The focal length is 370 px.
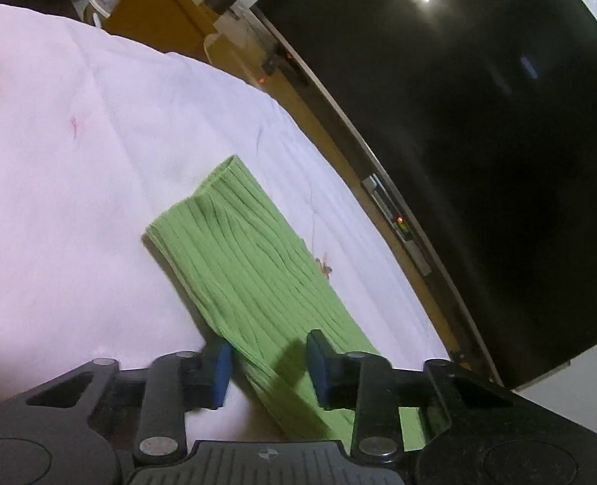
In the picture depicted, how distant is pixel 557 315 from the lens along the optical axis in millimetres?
755

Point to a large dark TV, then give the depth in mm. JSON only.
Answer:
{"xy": [494, 128], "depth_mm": 719}

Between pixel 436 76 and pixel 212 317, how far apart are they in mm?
788

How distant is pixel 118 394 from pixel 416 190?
815 millimetres

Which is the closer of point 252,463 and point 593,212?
point 252,463

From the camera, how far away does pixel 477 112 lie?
72.4cm

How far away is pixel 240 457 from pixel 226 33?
2.787 feet

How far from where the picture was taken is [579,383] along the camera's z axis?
0.989 metres

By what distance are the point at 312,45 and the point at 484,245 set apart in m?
0.608

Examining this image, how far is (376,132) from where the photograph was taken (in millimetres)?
819

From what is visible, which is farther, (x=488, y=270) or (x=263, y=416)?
(x=488, y=270)

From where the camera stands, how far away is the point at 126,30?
805 mm

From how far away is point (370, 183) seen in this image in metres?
0.841

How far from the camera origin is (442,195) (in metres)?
0.801

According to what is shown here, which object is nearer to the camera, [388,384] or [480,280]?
[388,384]

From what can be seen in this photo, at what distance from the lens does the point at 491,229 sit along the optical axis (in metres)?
0.778

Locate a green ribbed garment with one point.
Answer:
[254,263]

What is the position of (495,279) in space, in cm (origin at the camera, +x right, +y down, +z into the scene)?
(46.2, 8.5, 80.0)

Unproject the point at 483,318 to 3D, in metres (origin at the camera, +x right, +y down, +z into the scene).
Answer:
(0.451, 0.181, 0.832)
